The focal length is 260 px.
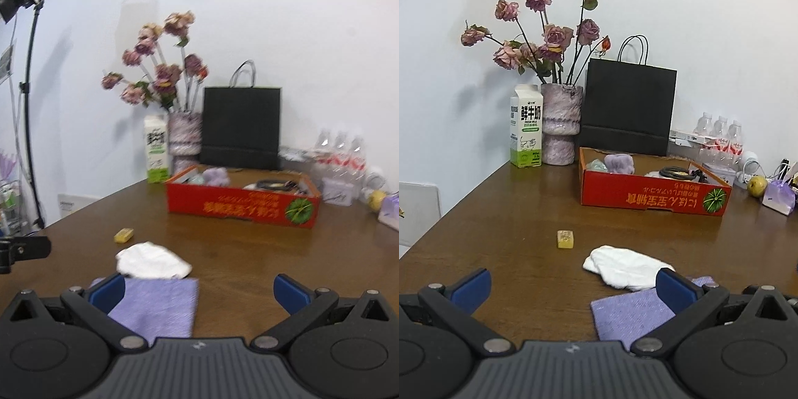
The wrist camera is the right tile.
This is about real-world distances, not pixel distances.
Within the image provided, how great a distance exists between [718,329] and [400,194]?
1231mm

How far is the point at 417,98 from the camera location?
76.1 centimetres

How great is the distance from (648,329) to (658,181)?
32.0 centimetres

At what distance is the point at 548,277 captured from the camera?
294 millimetres

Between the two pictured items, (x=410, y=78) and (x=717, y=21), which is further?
(x=410, y=78)

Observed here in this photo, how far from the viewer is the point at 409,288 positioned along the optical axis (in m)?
0.23

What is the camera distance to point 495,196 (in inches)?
19.55

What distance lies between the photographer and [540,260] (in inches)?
12.69

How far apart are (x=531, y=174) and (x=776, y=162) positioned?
92.6 centimetres

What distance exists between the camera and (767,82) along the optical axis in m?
0.74

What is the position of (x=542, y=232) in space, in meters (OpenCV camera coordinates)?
(-0.087, 0.050, 0.391)

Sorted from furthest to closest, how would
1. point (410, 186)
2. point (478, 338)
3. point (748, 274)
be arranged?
point (410, 186)
point (748, 274)
point (478, 338)

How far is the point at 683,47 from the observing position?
28.35 inches

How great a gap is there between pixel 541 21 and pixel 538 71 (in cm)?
23.3

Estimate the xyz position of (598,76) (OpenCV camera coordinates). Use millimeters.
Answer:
(4, -344, 670)

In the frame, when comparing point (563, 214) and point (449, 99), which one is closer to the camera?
point (563, 214)

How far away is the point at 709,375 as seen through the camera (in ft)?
0.15

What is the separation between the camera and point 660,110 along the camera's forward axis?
69.4 centimetres

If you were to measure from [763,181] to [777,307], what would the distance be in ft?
2.60

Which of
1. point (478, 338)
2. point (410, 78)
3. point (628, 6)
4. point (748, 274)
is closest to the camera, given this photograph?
point (478, 338)

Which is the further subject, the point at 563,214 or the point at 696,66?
the point at 696,66

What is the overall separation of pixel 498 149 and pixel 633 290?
74.3 cm

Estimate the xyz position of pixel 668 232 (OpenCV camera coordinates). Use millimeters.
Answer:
(123, 56, 443)
